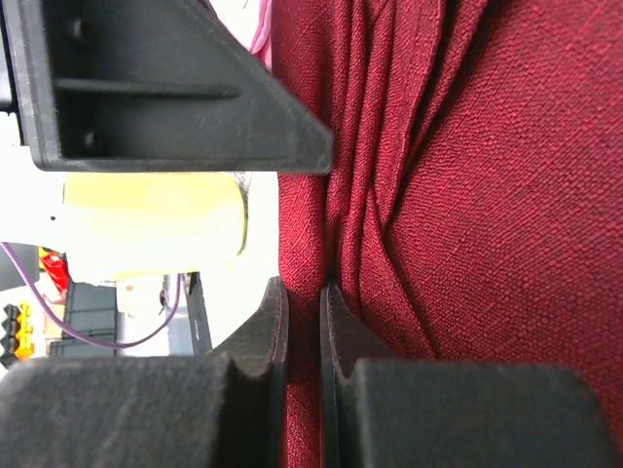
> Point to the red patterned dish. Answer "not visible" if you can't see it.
not visible
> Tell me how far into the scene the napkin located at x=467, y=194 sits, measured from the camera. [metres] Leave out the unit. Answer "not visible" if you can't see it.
0.098
